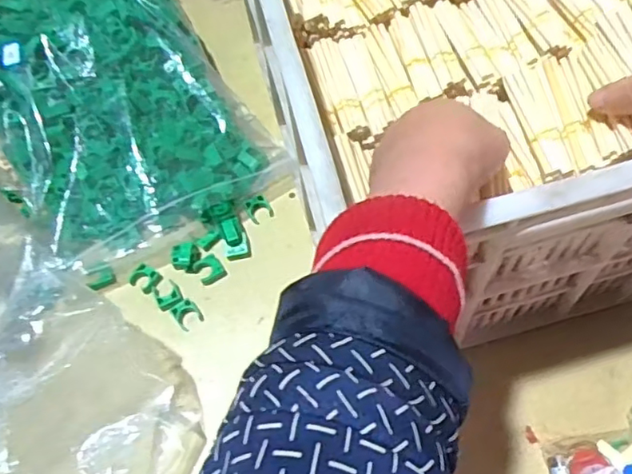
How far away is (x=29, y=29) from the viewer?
62.2 cm

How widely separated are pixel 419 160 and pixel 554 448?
347mm

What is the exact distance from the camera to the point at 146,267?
604 millimetres

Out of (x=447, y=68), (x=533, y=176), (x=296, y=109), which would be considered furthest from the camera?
(x=447, y=68)

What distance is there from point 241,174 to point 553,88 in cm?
32.1

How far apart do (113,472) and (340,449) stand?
37.4 cm

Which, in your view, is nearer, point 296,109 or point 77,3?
point 296,109

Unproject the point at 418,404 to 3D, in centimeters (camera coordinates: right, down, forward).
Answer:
(3.5, 5.7, 19.7)

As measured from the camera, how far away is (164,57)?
0.641 m

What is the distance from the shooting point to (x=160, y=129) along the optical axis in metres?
0.610

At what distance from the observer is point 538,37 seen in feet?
1.454

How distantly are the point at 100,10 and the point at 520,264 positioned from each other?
493 mm

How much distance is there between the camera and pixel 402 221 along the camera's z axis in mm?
242

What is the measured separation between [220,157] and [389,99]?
234 mm

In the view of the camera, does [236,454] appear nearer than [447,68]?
Yes

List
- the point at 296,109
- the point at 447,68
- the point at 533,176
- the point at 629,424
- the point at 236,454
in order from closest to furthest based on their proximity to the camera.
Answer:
the point at 236,454 → the point at 296,109 → the point at 533,176 → the point at 447,68 → the point at 629,424

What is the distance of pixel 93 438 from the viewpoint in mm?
475

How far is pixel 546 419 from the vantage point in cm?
51.5

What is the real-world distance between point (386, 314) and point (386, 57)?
31.7cm

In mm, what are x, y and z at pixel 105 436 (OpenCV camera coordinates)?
(-173, 166, 483)

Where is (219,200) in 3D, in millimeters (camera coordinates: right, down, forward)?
(-97, -35, 614)

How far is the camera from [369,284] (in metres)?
0.217

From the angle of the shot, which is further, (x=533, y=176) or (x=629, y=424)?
(x=629, y=424)
